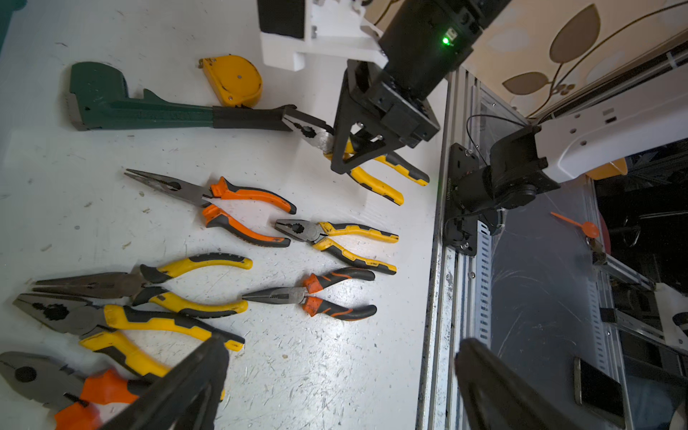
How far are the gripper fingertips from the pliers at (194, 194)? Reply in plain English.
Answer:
The fingertips are 8.8 inches from the pliers at (194, 194).
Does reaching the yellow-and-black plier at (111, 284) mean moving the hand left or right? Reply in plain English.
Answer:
Left, that's it.
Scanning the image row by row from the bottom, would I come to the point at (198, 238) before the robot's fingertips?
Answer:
No.
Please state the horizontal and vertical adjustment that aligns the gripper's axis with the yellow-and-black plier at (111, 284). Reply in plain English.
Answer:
In the gripper's own frame, pointing the fingers straight at the yellow-and-black plier at (111, 284) calls for a shift of 7.9 inches left and 2.2 inches down.
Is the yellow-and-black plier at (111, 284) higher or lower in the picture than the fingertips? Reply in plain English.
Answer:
In the picture, the yellow-and-black plier at (111, 284) appears higher than the fingertips.
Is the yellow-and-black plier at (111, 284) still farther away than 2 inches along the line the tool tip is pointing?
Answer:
yes
